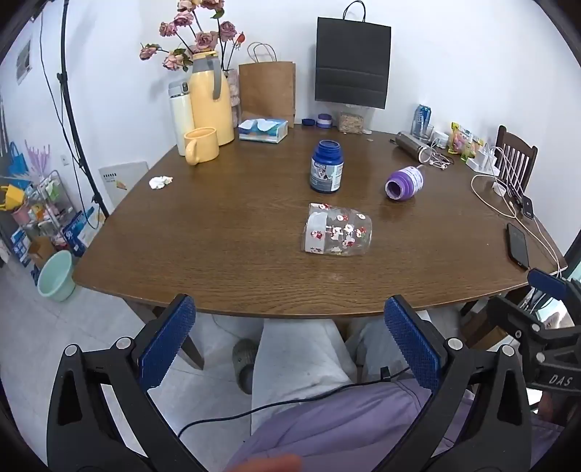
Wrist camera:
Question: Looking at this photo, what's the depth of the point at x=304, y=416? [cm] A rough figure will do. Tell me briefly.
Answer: 21 centimetres or so.

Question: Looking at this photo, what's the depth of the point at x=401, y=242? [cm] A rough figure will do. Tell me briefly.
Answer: 35 centimetres or so.

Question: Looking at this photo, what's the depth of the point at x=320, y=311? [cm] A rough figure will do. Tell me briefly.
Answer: 26 centimetres or so.

